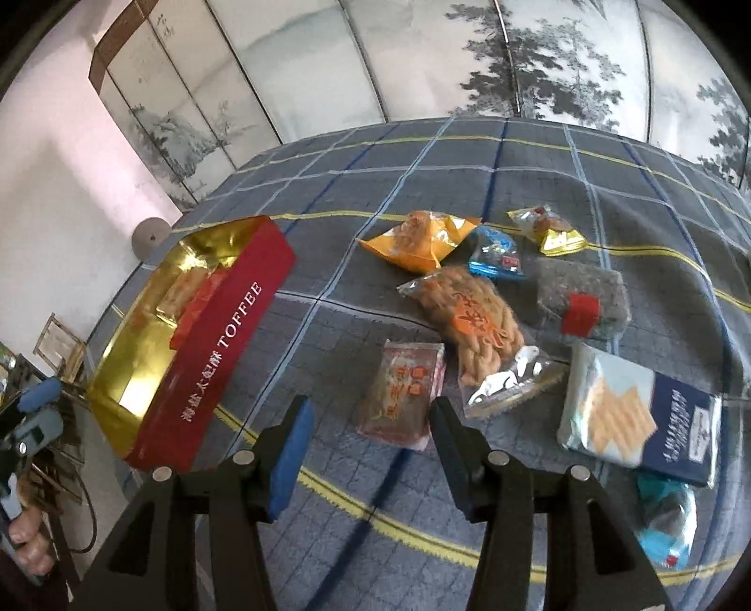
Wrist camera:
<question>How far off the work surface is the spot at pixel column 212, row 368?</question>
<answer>18 mm</answer>
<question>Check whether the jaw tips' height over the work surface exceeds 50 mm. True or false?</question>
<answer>false</answer>
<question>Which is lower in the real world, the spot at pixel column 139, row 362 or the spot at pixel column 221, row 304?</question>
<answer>the spot at pixel column 139, row 362</answer>
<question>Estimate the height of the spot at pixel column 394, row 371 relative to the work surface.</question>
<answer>21 mm</answer>
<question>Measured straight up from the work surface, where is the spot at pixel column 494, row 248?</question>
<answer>19 mm</answer>
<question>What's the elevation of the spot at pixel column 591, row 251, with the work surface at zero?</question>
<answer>0 mm</answer>
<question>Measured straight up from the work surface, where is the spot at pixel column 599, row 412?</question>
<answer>18 mm</answer>
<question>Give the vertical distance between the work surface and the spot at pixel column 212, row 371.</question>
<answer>17 mm</answer>
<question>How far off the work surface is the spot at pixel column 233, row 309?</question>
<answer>28 mm</answer>
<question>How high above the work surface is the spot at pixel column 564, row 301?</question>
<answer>24 mm</answer>
